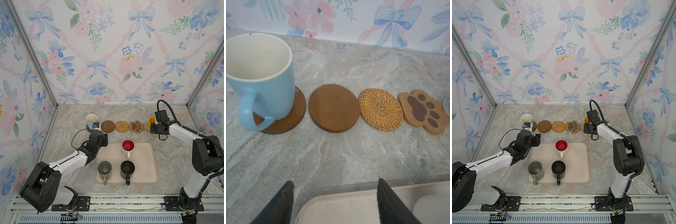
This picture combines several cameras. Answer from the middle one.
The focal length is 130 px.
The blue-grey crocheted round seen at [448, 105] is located 38.7 cm from the end effector's fingertips.
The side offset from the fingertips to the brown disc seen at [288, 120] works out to 7.9 cm left.
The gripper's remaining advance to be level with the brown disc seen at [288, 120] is 14.0 cm.
